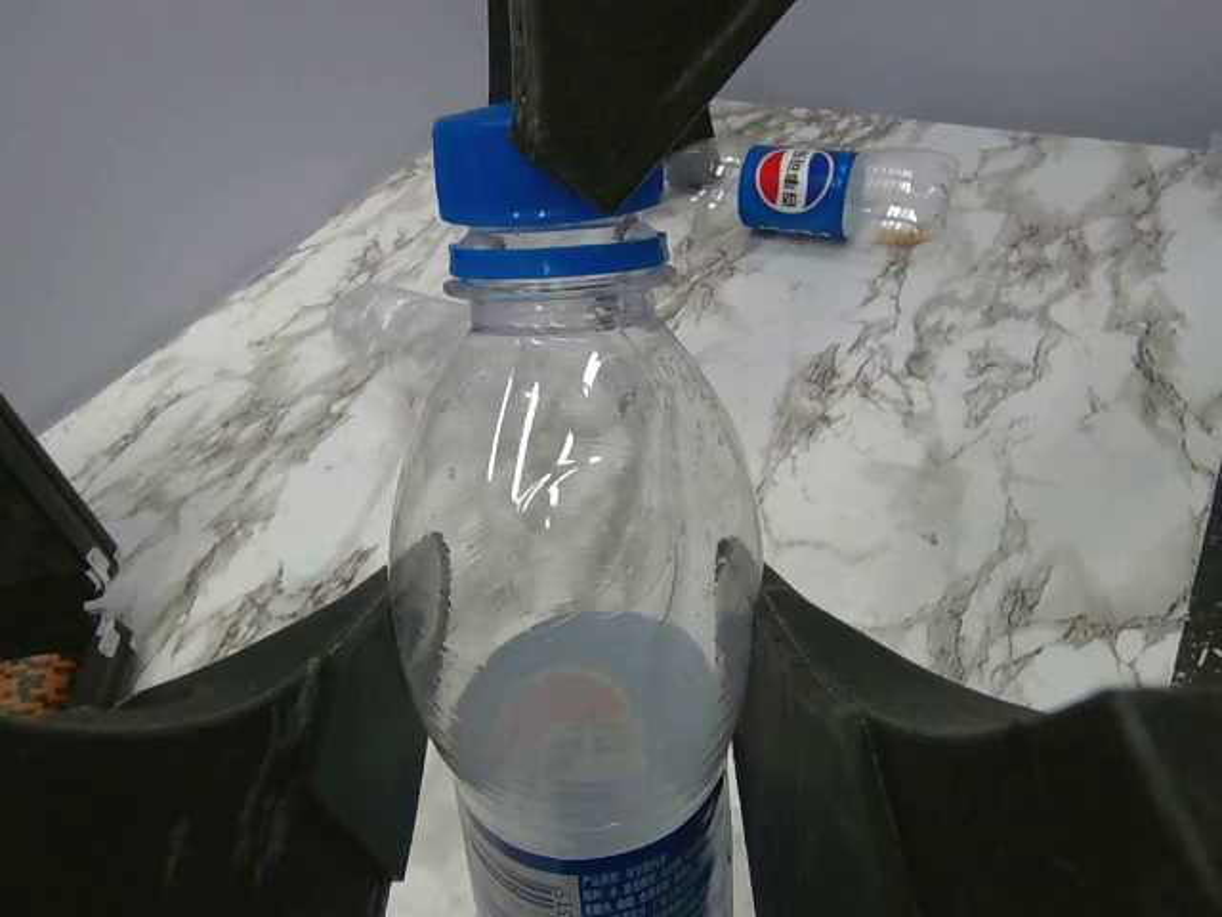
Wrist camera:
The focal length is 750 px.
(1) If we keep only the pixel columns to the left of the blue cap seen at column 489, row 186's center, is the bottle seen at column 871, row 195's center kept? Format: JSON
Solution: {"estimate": "no"}
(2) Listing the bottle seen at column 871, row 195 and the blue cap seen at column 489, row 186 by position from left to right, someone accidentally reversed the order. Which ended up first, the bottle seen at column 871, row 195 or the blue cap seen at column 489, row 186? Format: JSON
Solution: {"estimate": "the bottle"}
